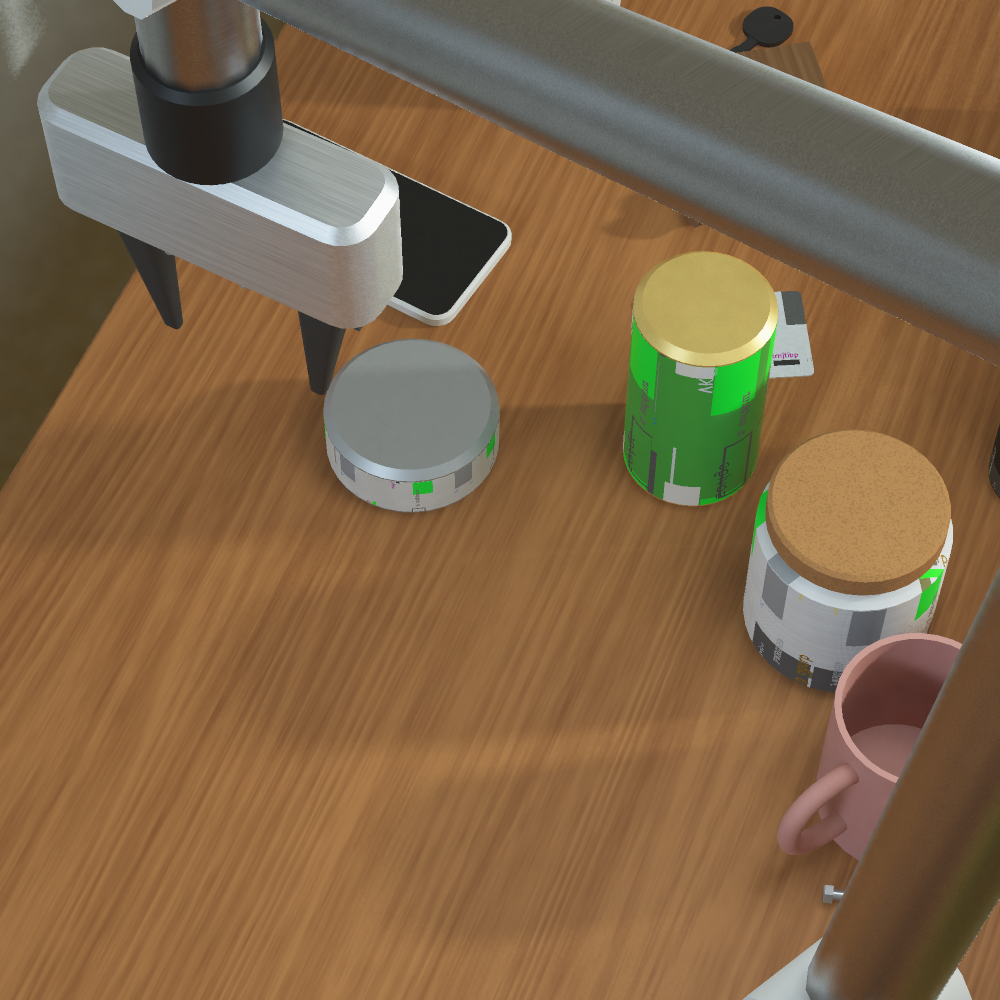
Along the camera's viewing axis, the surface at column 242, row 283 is 39.0in out.
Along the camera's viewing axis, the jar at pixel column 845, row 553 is 44.8in out.
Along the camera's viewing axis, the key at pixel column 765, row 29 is 56.7in out.
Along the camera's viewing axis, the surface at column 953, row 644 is 44.7in out.
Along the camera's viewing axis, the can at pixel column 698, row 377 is 46.4in out.
